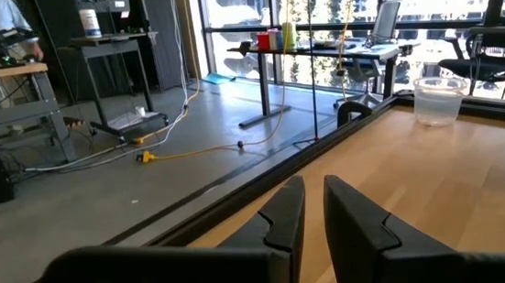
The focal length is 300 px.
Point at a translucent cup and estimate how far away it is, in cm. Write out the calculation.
Pixel: (437, 91)
Endpoints: (439, 78), (439, 125)
Apparent size = 125 - 78 = 47 px
Real size ≈ 10.3 cm
Distance = focal length · real size / apparent size = 300 · 10.3 / 47 = 65.7 cm
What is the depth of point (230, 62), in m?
4.569
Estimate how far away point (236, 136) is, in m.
2.769
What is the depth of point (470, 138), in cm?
56.3
